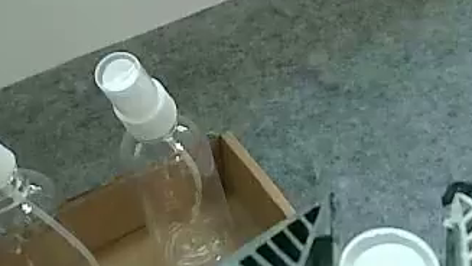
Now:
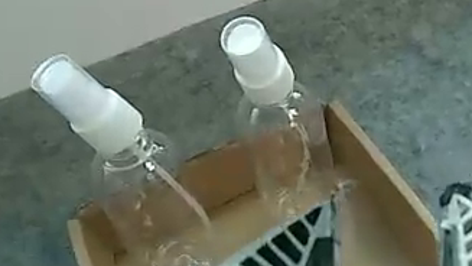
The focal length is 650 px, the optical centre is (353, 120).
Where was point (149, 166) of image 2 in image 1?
[25, 209]
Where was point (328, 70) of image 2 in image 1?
[224, 98]
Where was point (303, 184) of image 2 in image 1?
[198, 217]
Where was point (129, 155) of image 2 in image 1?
[2, 197]
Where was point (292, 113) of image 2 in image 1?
[177, 147]
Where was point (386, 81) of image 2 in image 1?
[283, 108]
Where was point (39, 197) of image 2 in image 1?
out of view
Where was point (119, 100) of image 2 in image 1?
out of view
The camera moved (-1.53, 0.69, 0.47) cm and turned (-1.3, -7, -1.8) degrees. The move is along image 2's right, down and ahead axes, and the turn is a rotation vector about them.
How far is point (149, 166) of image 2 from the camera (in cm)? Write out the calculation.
In image 1: (25, 209)
Lens distortion: small
Corrected for the turn = (25, 209) rotated by (1.3, 7, 1.8) degrees = (118, 181)
Disparity in x = 118 - 149 = -31 px
Pixels from centre = 118 - 353 = -235 px
Depth = (focal length * move right - pixels from centre * move ahead) / disparity = (650 * (-1.53) - (-235) * 0.47) / (-31) = (-994.5 - (-110.45)) / (-31) = -884.05 / (-31) = 28.5 cm
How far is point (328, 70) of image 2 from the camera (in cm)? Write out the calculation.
In image 1: (224, 98)
Lens distortion: small
Corrected for the turn = (224, 98) rotated by (1.3, 7, 1.8) degrees = (306, 81)
Disparity in x = 306 - 328 = -22 px
Pixels from centre = 306 - 353 = -47 px
Depth = (focal length * move right - pixels from centre * move ahead) / disparity = (650 * (-1.53) - (-47) * 0.47) / (-22) = (-994.5 - (-22.09)) / (-22) = -972.41 / (-22) = 44.2 cm
